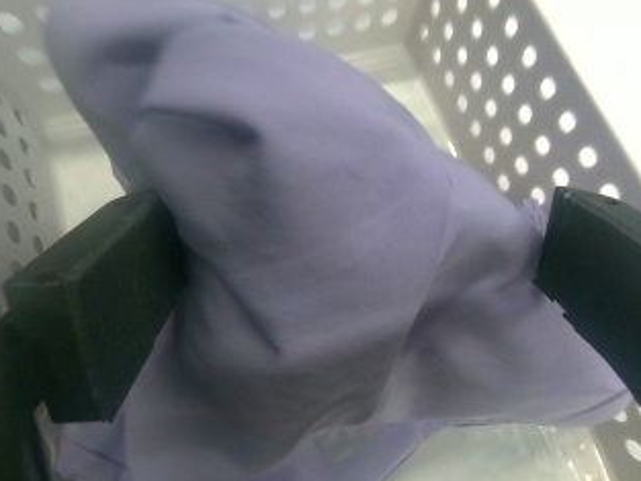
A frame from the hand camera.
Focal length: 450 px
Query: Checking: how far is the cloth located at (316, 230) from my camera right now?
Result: about 0.068 m
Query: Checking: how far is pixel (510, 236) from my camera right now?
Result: about 0.087 m
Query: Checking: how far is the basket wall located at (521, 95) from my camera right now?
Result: about 0.174 m
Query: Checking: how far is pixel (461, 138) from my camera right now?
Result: about 0.222 m
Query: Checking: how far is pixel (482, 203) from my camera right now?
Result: about 0.082 m
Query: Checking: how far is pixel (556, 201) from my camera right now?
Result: about 0.090 m
